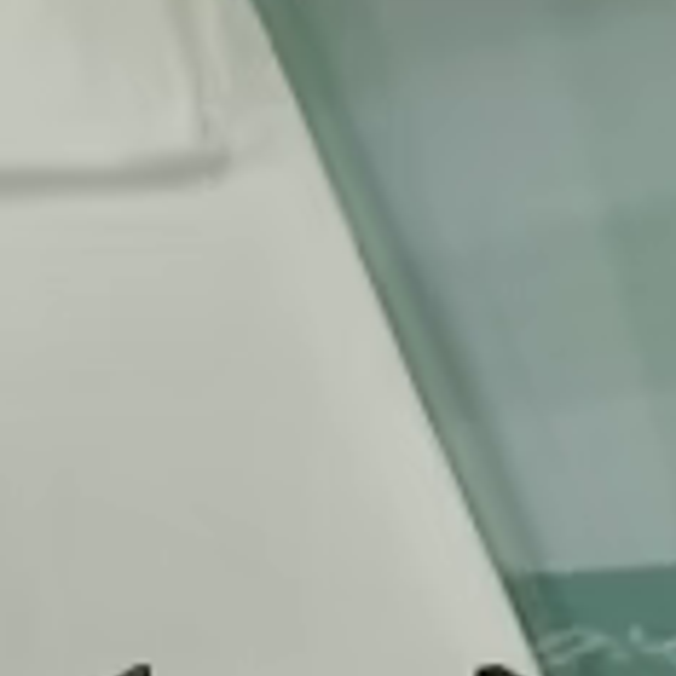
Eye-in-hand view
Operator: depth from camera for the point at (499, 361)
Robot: 30.9 centimeters
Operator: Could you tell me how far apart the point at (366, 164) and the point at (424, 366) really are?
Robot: 5.0 centimeters
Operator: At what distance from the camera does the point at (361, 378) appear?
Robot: 33.0 centimeters
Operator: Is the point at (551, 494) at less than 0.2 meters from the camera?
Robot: No
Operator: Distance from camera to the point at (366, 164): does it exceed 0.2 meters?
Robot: Yes
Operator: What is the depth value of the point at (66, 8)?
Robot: 35.7 centimeters
